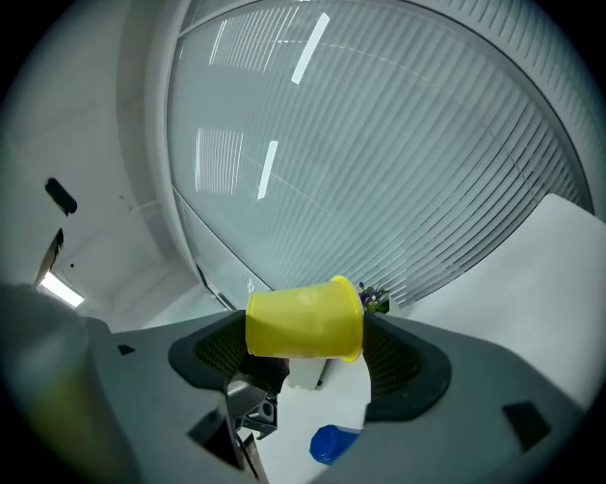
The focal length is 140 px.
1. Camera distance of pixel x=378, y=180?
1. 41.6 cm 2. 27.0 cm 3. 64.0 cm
2. 27.0 cm
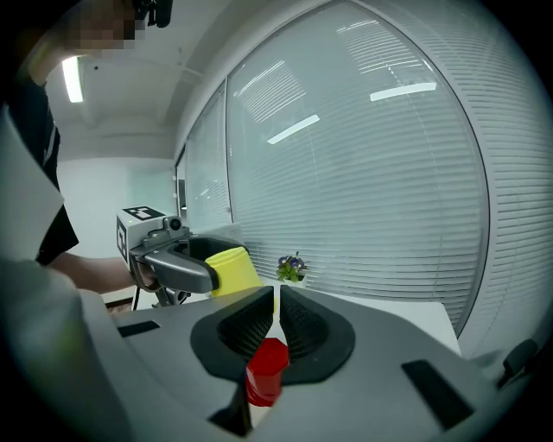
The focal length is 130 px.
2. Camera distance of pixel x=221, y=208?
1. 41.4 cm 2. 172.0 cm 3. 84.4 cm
3. 84.4 cm
